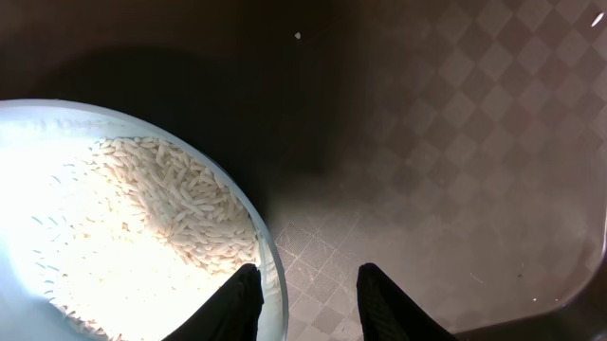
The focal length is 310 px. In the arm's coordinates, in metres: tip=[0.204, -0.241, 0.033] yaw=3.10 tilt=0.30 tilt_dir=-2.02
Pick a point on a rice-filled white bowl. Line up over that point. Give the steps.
Rice-filled white bowl: at (34, 143)
Going straight down, the gripper lands at: (292, 230)
Offset right in the image: about -0.091 m
Offset up in the image: about 0.040 m
Image right, in the arm's axes = (cos(yaw), sin(yaw)) = (cos(3.10), sin(3.10)) = (-0.999, 0.042)
Image up, in the arm's axes = (-sin(yaw), cos(yaw)) = (-0.042, -0.999)
Move = offset right * image right + offset up * image up = -0.091 * (-0.999, 0.042) + 0.040 * (-0.042, -0.999) = (0.089, -0.044) m
Goal = tip + move = (0.204, -0.241) + (0.089, -0.044) = (0.293, -0.285) m
Distance to move = sqrt(0.089^2 + (-0.044)^2) = 0.099 m
Lined up before the move (within 0.02 m)? 0.099 >= 0.02, so no
